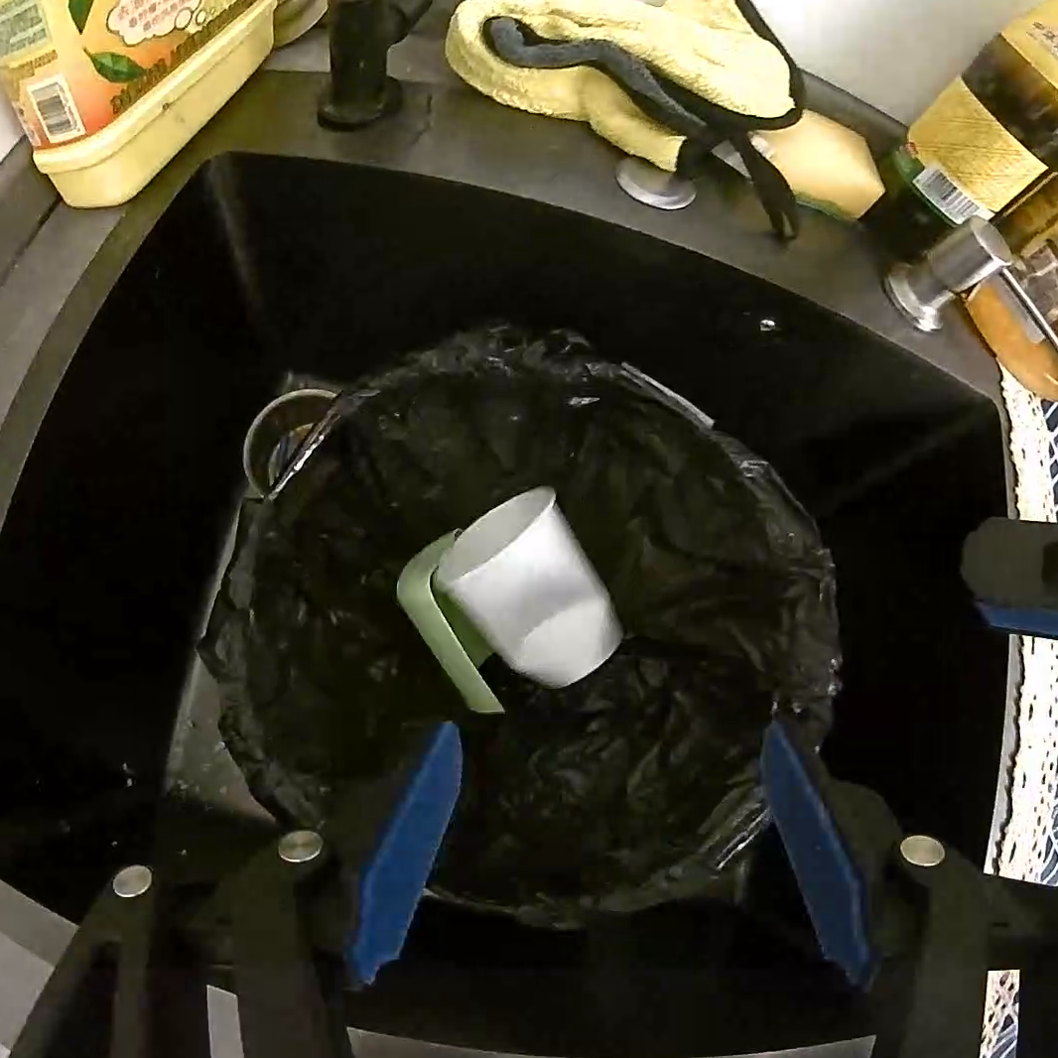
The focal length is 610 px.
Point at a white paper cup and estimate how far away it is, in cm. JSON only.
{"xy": [537, 586], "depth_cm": 29.8}
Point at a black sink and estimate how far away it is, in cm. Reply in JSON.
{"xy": [118, 509], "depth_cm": 20.5}
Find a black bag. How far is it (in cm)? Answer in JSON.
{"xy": [694, 549], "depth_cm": 30.2}
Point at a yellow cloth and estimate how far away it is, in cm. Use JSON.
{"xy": [614, 72], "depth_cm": 20.0}
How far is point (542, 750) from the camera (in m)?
0.30
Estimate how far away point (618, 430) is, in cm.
28.9
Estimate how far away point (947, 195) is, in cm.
22.0
